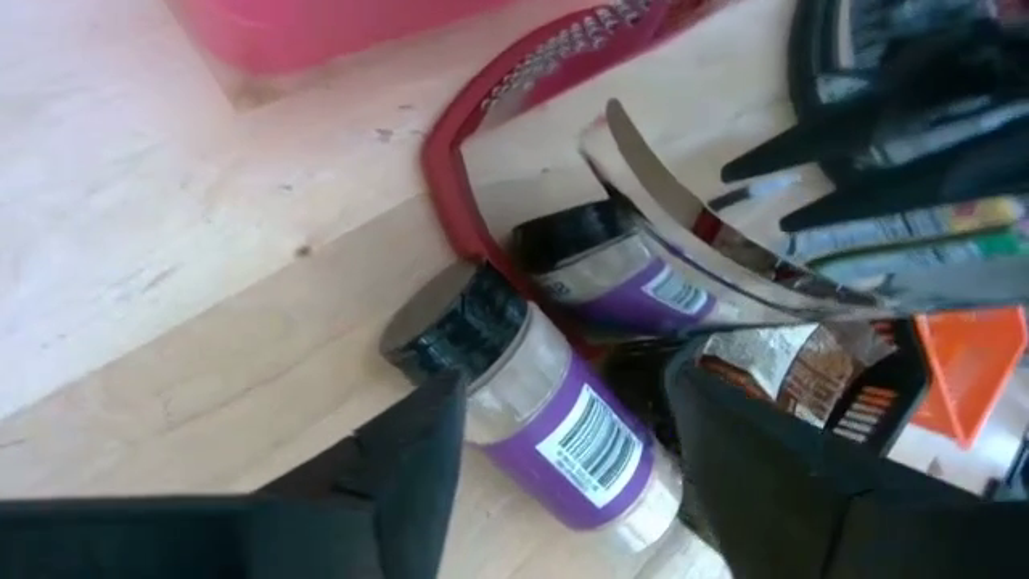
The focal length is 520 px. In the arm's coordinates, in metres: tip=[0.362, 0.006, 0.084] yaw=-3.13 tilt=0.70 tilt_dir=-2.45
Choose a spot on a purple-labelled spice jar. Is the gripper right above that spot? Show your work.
Purple-labelled spice jar: pixel (547, 409)
Spot straight below the gripper: (412, 364)
Error right in the picture ≈ 0.024 m
Error up in the picture ≈ -0.011 m
Picture right, in the arm's axes = (cos(yaw), sin(yaw)) = (cos(-3.13), sin(-3.13)) = (-1.000, -0.012)
Picture up, in the arm's axes = (-sin(yaw), cos(yaw)) = (0.012, -1.000)
Move = error right × picture right + error up × picture up = 0.024 × (-1.000, -0.012) + (-0.011) × (0.012, -1.000) = (-0.024, 0.011) m
Target = tip + move = (0.362, 0.006) + (-0.024, 0.011) = (0.338, 0.017) m
Length of the move = √((-0.024)² + 0.011²) = 0.026 m
Lined up (within 0.02 m)? 0.026 ≥ 0.02, so no
